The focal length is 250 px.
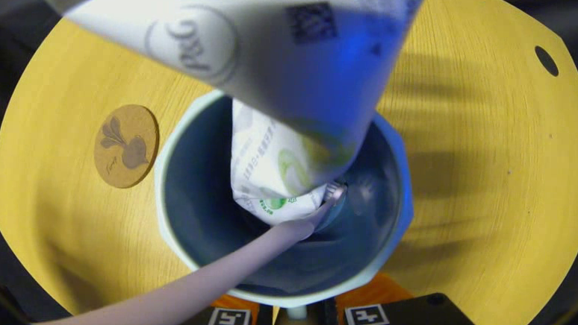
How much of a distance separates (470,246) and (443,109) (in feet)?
0.439

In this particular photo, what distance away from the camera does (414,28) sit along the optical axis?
0.179 m

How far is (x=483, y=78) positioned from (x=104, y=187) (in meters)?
0.393

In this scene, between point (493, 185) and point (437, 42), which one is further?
point (437, 42)

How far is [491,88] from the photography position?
0.531 ft

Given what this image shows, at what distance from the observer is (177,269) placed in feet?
0.545

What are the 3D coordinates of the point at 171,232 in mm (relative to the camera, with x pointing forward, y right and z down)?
(72, -40, 28)

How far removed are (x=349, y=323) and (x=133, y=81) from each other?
274mm

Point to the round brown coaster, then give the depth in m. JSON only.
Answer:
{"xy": [126, 147], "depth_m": 0.182}

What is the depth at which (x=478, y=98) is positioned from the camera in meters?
0.162

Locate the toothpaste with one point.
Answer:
(263, 42)

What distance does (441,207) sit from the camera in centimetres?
15.4

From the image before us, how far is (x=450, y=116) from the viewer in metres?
0.163

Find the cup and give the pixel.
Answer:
[190,243]

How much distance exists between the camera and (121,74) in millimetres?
200

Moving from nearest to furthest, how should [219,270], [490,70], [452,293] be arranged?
[219,270]
[452,293]
[490,70]

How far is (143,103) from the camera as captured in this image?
191 millimetres

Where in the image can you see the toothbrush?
(175, 296)

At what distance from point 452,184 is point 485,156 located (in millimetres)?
47

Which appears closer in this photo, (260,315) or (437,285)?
(260,315)

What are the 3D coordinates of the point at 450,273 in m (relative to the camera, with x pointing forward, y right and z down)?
(0.144, 0.131, 0.107)
